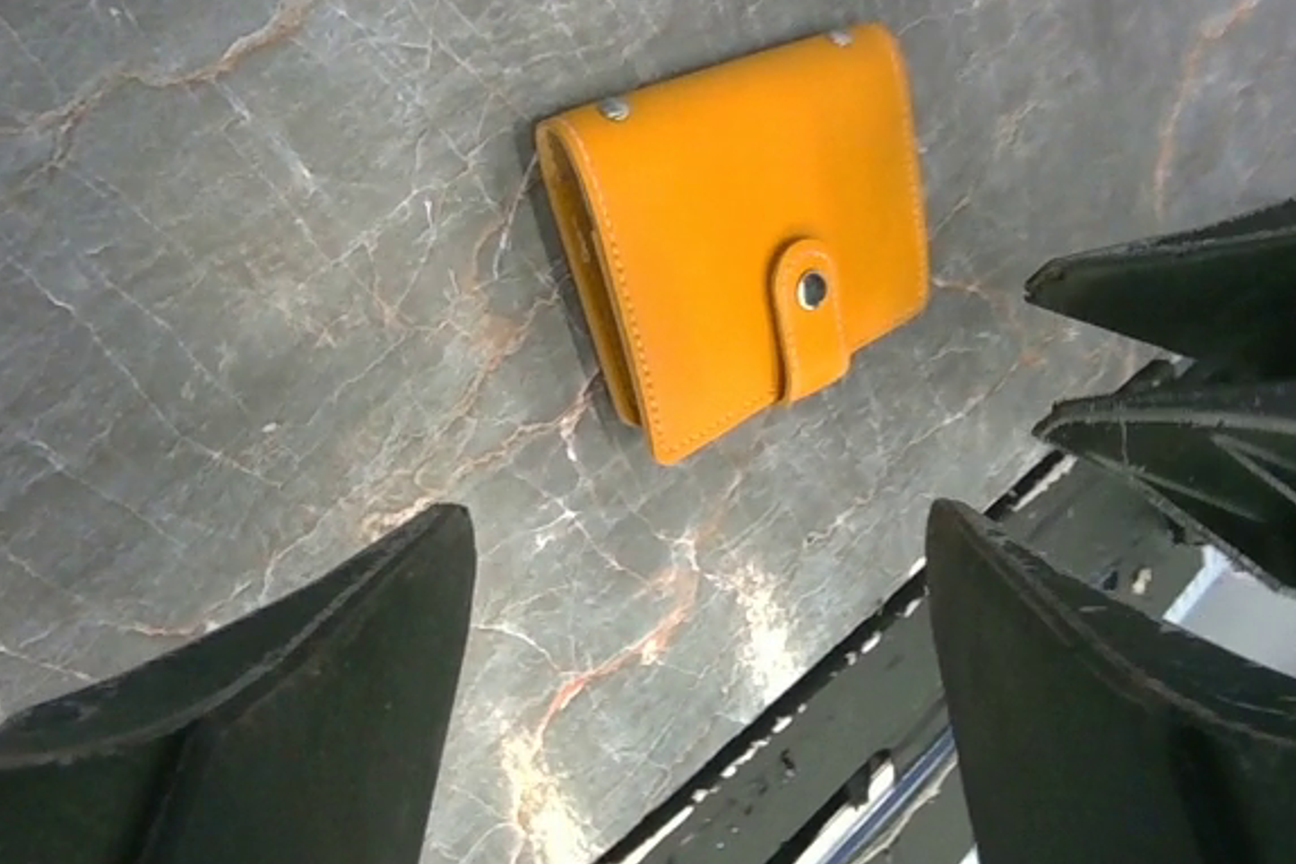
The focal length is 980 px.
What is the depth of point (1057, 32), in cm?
32.6
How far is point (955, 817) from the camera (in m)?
0.352
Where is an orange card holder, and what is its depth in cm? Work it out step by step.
Location: (729, 175)
Edge pixels: (706, 68), (807, 394)
Apparent size = sqrt((807 - 706)^2 + (394 - 68)^2) = 341 px
Real size ≈ 8.1 cm
Distance from the camera = focal length * real size / apparent size = 980 * 8.1 / 341 = 23.3 cm
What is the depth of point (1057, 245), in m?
0.344
